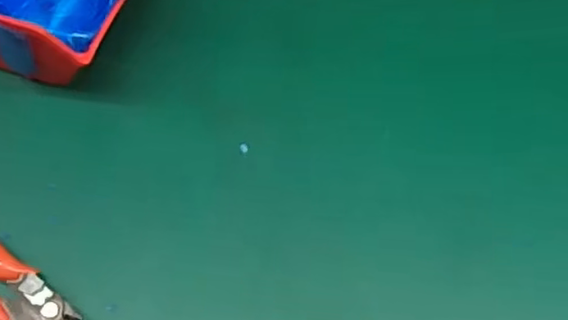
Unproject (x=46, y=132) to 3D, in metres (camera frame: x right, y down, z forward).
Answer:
(-0.132, -0.015, 0.331)

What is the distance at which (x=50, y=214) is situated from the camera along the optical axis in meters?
0.31

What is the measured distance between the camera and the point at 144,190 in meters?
0.32

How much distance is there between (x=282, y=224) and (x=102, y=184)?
0.10 meters

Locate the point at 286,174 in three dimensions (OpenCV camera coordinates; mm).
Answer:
(0, 7, 329)

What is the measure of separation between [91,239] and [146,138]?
64 millimetres

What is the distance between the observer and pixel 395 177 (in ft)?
1.09

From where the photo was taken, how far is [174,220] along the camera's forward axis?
0.31 metres

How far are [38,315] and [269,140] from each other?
14.6cm

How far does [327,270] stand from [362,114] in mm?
89

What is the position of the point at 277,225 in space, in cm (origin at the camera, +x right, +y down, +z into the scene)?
(-0.4, 3.2, 31.6)

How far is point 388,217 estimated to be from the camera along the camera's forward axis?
0.32 meters

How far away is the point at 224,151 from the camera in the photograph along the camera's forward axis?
33.3cm

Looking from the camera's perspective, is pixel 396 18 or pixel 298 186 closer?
pixel 298 186

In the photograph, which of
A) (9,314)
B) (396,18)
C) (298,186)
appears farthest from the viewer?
(396,18)

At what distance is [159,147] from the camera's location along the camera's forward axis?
1.090 ft

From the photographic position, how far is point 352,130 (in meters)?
0.34

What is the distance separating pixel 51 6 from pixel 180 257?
170 millimetres

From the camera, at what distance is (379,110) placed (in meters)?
0.35

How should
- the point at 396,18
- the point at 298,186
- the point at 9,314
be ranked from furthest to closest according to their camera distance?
1. the point at 396,18
2. the point at 298,186
3. the point at 9,314

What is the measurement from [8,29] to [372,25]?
20.4cm

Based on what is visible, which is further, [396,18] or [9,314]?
[396,18]
